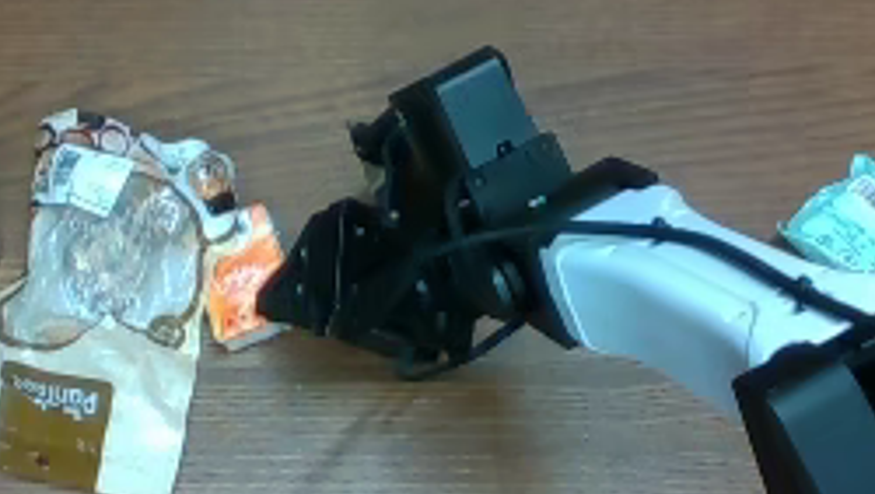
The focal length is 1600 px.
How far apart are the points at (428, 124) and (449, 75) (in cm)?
3.2
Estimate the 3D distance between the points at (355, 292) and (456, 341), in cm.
7.5
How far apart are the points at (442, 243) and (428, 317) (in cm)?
4.5
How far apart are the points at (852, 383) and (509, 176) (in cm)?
27.8
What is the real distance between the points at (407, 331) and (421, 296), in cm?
3.6
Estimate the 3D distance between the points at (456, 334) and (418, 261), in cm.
7.6
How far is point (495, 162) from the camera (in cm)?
75.1
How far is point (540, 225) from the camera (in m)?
0.687
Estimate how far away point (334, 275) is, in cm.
82.9
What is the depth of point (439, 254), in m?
0.804
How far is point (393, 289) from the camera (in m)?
0.830
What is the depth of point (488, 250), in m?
0.719
